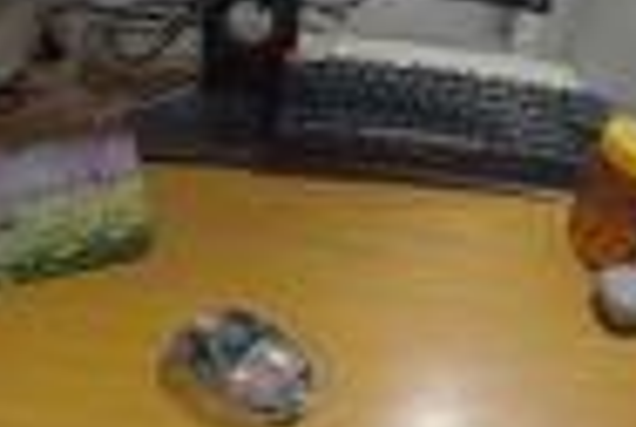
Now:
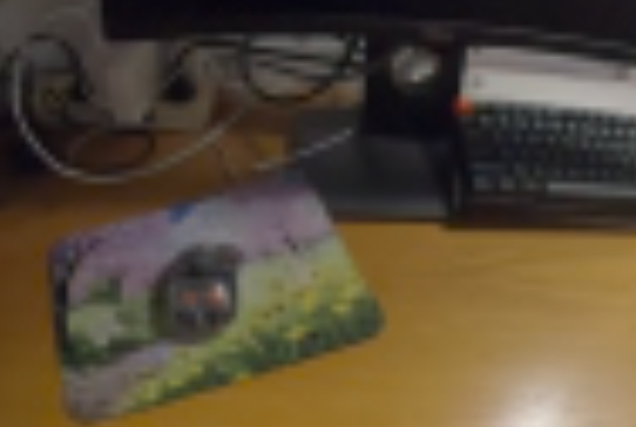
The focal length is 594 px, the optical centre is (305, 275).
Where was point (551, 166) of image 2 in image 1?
[374, 113]
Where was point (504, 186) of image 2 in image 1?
[310, 127]
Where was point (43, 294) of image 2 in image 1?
out of view
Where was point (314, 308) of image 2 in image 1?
[92, 231]
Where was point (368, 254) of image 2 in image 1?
[163, 190]
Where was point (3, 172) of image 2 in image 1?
out of view
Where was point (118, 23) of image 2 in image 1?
out of view
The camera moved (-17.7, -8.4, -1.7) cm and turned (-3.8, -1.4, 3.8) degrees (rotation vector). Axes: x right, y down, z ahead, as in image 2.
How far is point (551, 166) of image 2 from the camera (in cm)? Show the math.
Same point in image 1: (374, 113)
Lens distortion: too large to triangulate
Depth ≈ 54.5 cm
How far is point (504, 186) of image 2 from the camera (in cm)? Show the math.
Same point in image 1: (310, 127)
Lens distortion: too large to triangulate
Depth ≈ 53.0 cm
